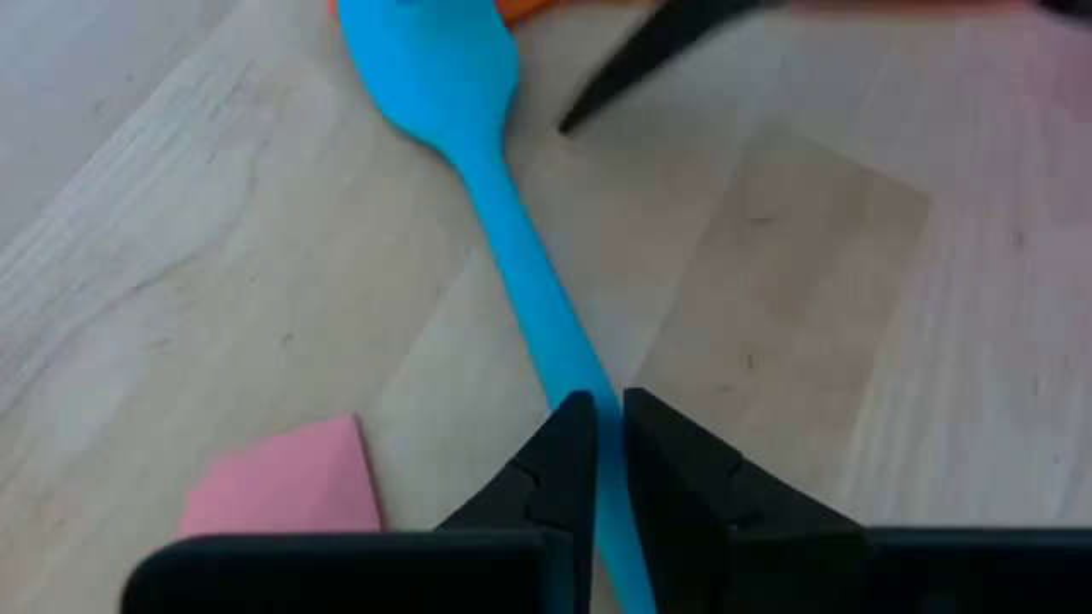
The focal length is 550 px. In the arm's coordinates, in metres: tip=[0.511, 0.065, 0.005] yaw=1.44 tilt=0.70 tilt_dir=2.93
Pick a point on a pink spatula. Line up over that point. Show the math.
Pink spatula: at (290, 486)
Spot straight below the gripper: (599, 410)
Gap right in the image ~ -0.059 m
Gap up in the image ~ -0.015 m
Image right, in the arm's axes = (cos(yaw), sin(yaw)) = (cos(1.44), sin(1.44)) = (0.130, 0.991)
Image up, in the arm's axes = (-sin(yaw), cos(yaw)) = (-0.991, 0.130)
Move = gap right * image right + gap up * image up = -0.059 * (0.130, 0.991) + (-0.015) * (-0.991, 0.130) = (0.007, -0.060) m
New position = tip + move = (0.511, 0.065) + (0.007, -0.060) = (0.518, 0.005) m
Length of the move = sqrt(0.007**2 + (-0.060)**2) = 0.060 m
Lined up already (within 0.02 m)? 0.060 >= 0.02, so no
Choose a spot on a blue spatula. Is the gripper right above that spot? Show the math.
Blue spatula: at (495, 205)
Spot straight below the gripper: (599, 410)
Gap right in the image ~ -0.022 m
Gap up in the image ~ 0.045 m
Image right, in the arm's axes = (cos(yaw), sin(yaw)) = (cos(1.44), sin(1.44)) = (0.130, 0.991)
Image up, in the arm's axes = (-sin(yaw), cos(yaw)) = (-0.991, 0.130)
Move = gap right * image right + gap up * image up = -0.022 * (0.130, 0.991) + 0.045 * (-0.991, 0.130) = (-0.047, -0.016) m
New position = tip + move = (0.511, 0.065) + (-0.047, -0.016) = (0.464, 0.049) m
Length of the move = sqrt((-0.047)**2 + (-0.016)**2) = 0.050 m
Lined up (within 0.02 m)? 0.050 >= 0.02, so no
